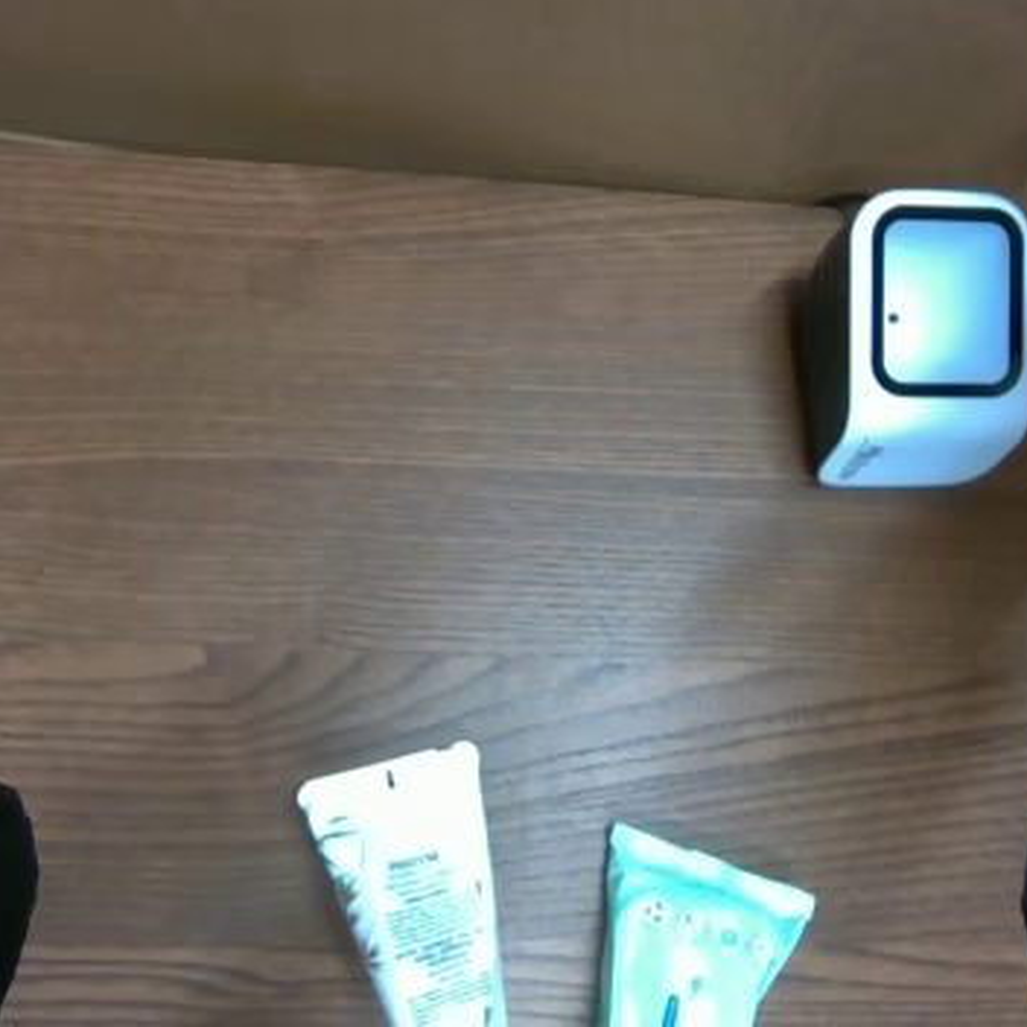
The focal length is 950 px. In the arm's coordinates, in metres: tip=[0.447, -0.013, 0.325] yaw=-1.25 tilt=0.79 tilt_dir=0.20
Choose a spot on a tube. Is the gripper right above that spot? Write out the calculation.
Tube: pixel (398, 809)
Where the gripper would land: (412, 828)
Gap right in the image ≈ -0.006 m
Gap up in the image ≈ 0.007 m
Image right, in the arm's axes = (cos(yaw), sin(yaw)) = (cos(-1.25), sin(-1.25)) = (0.315, -0.949)
Image up, in the arm's axes = (-sin(yaw), cos(yaw)) = (0.949, 0.315)
Move = gap right × image right + gap up × image up = -0.006 × (0.315, -0.949) + 0.007 × (0.949, 0.315) = (0.005, 0.008) m
Goal = tip + move = (0.447, -0.013) + (0.005, 0.008) = (0.452, -0.005) m
Length of the move = √(0.005² + 0.008²) = 0.009 m
Lined up (within 0.02 m)? 0.009 < 0.02, so yes
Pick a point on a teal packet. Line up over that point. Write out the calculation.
Teal packet: pixel (707, 923)
Where the gripper would land: (412, 828)
Gap right in the image ≈ 0.122 m
Gap up in the image ≈ -0.036 m
Image right, in the arm's axes = (cos(yaw), sin(yaw)) = (cos(-1.25), sin(-1.25)) = (0.315, -0.949)
Image up, in the arm's axes = (-sin(yaw), cos(yaw)) = (0.949, 0.315)
Move = gap right × image right + gap up × image up = 0.122 × (0.315, -0.949) + (-0.036) × (0.949, 0.315) = (0.004, -0.127) m
Goal = tip + move = (0.447, -0.013) + (0.004, -0.127) = (0.451, -0.140) m
Length of the move = √(0.004² + (-0.127)²) = 0.127 m
Lined up to begin with (within 0.02 m)? 0.127 ≥ 0.02, so no
